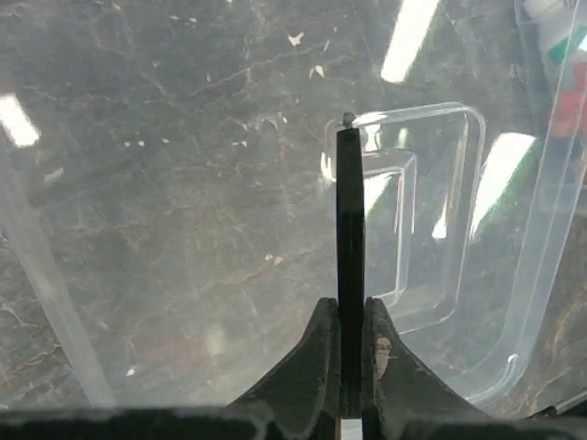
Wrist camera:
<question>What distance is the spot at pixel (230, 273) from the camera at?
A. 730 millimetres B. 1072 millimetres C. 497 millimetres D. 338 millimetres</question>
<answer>D.</answer>
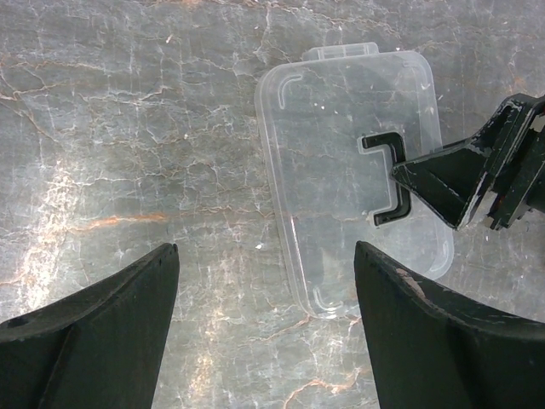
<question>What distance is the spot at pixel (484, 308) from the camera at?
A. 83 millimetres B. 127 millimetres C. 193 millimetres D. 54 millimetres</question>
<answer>A.</answer>
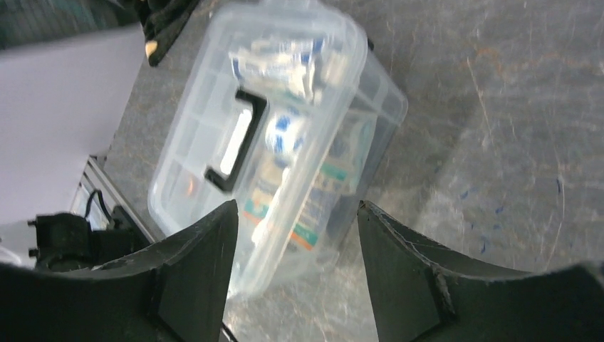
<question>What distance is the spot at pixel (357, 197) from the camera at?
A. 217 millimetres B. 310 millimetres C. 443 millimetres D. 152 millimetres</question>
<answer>B.</answer>
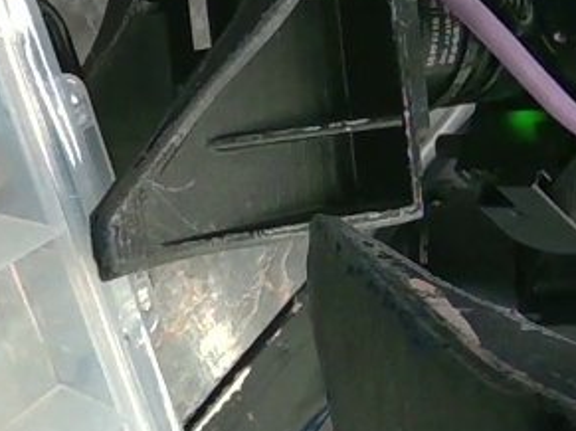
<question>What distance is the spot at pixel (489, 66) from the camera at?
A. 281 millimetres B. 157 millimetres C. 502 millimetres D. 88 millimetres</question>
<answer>A.</answer>
